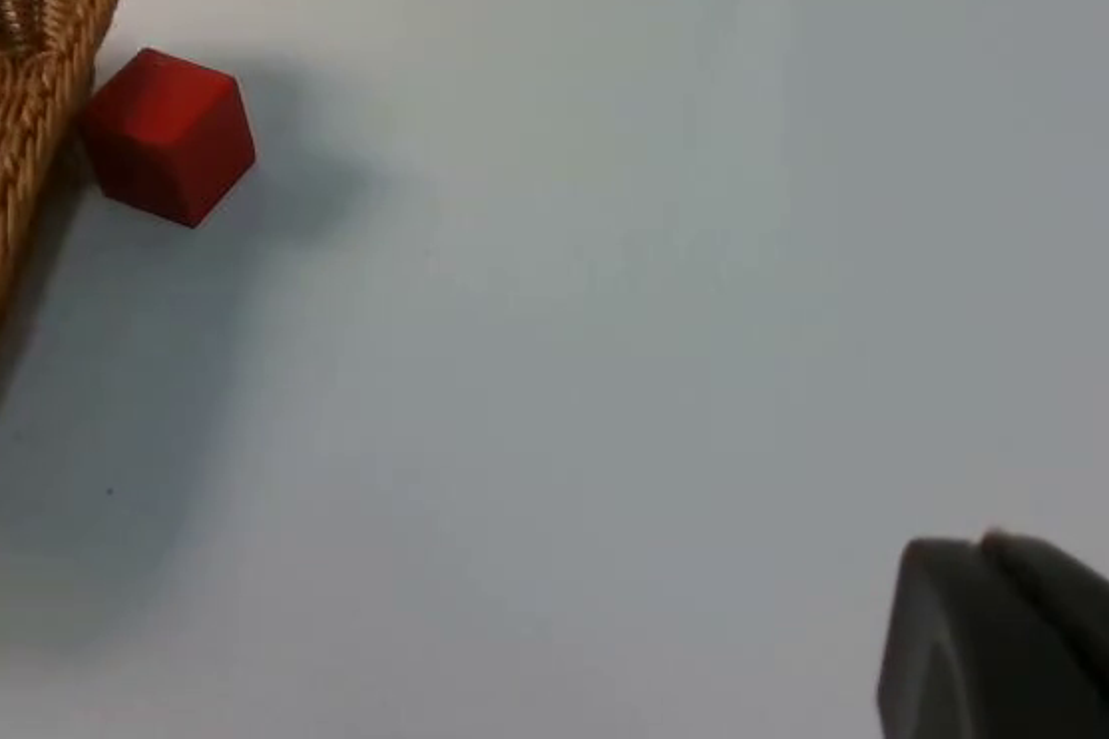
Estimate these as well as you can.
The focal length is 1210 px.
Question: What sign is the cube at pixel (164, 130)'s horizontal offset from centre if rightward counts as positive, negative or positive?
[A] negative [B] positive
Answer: A

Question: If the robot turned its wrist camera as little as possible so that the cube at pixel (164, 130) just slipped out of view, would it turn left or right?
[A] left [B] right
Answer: B

